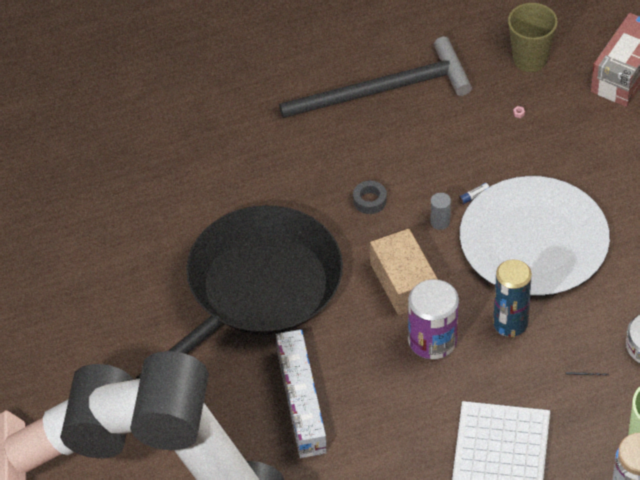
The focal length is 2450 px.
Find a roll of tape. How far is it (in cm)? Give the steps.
Position in the image: (367, 205)
Opposite edges: (353, 197), (386, 197)
Size in the image = 386 - 353 = 33 px
True size: about 5.2 cm
Depth = focal length * true size / size in the image = 2450 * 5.2 / 33 = 386.1 cm
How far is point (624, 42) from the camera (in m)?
3.969
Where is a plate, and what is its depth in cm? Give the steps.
Position in the image: (536, 232)
Opposite edges: (464, 215), (606, 253)
Size in the image = sqrt((606 - 464)^2 + (253 - 215)^2) = 147 px
True size: about 23.0 cm
Depth = focal length * true size / size in the image = 2450 * 23.0 / 147 = 383.3 cm
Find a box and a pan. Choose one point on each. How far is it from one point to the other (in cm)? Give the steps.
Box: at (399, 266), depth: about 372.4 cm
Pan: at (261, 272), depth: about 378.9 cm
Offset across the image: about 21.2 cm
Depth offset = 378.9 - 372.4 = 6.5 cm
Straight-line distance = sqrt(offset across the image^2 + depth offset^2) = sqrt(21.2^2 + 6.5^2) = 22.2 cm
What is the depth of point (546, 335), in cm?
370.9
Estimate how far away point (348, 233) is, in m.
3.836
